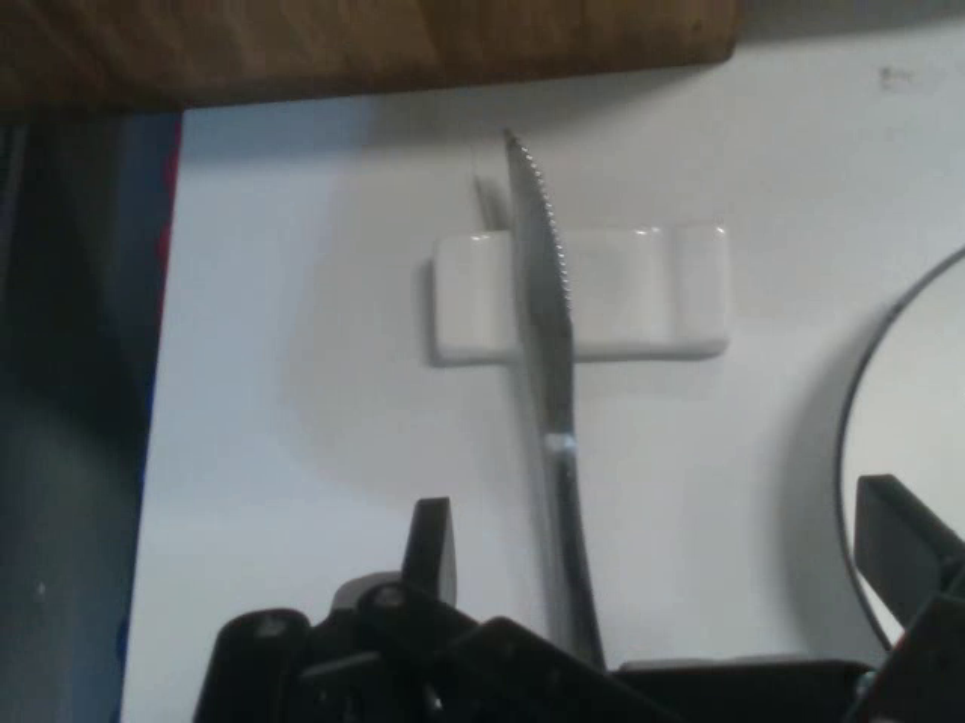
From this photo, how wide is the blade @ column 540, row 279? Approximately 0.018 metres
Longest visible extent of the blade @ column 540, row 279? Approximately 0.098 metres
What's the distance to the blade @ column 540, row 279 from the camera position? Approximately 0.318 metres
